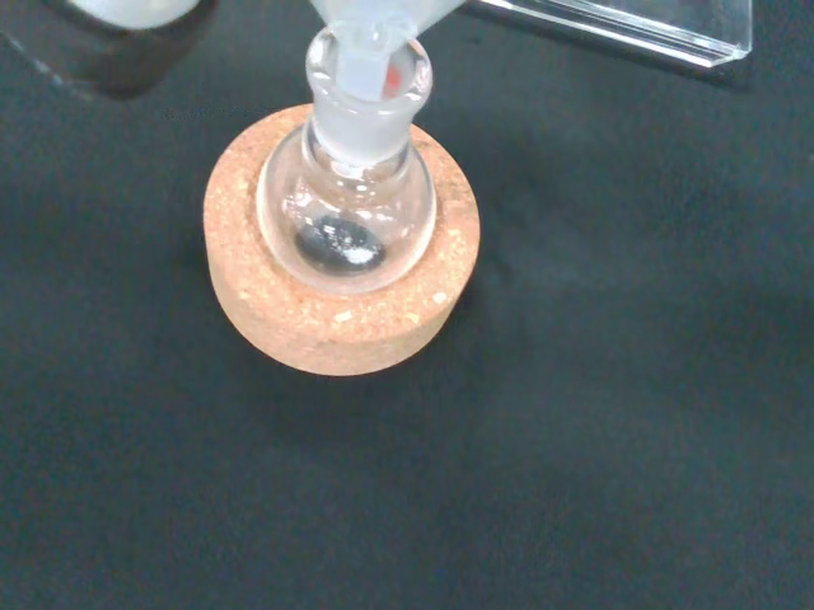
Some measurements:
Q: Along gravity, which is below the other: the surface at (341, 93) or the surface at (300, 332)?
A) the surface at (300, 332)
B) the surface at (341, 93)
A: A) the surface at (300, 332)
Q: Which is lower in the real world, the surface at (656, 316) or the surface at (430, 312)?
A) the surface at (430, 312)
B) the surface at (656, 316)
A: B) the surface at (656, 316)
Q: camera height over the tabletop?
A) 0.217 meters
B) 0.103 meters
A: A) 0.217 meters
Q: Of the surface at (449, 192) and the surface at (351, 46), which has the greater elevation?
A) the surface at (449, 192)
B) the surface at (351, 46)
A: B) the surface at (351, 46)
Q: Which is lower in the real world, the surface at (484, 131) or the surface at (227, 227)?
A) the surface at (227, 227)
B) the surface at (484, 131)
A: B) the surface at (484, 131)
